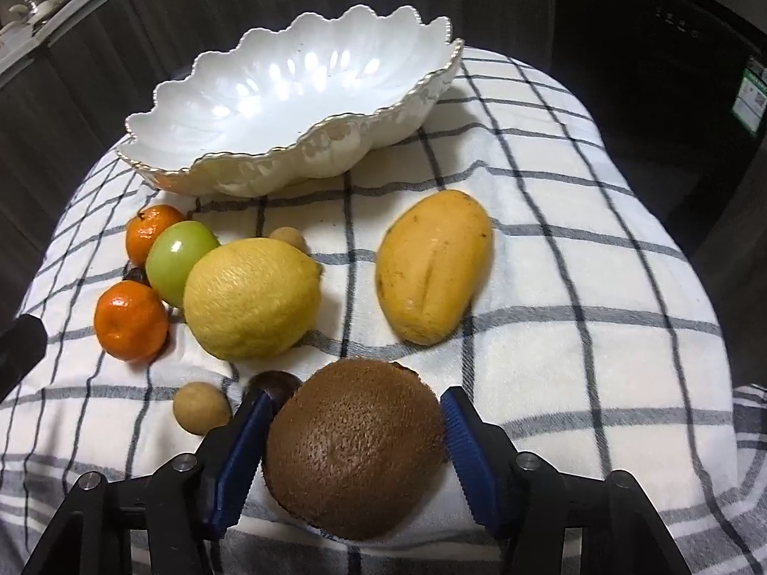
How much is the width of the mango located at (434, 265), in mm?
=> Around 48 mm, I'd say.
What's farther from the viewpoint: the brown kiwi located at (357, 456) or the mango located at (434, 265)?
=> It's the mango.
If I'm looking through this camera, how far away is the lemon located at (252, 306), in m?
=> 0.131 m or so.
